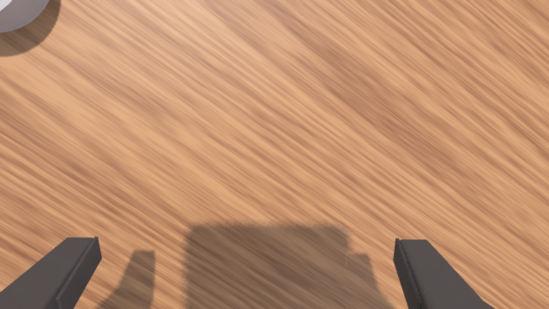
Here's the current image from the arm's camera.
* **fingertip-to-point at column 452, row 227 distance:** 10.9 cm
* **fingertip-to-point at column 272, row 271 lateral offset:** Right 0.5 cm
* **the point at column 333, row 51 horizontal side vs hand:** Right
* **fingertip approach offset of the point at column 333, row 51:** 8.2 cm
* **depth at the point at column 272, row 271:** 18.7 cm
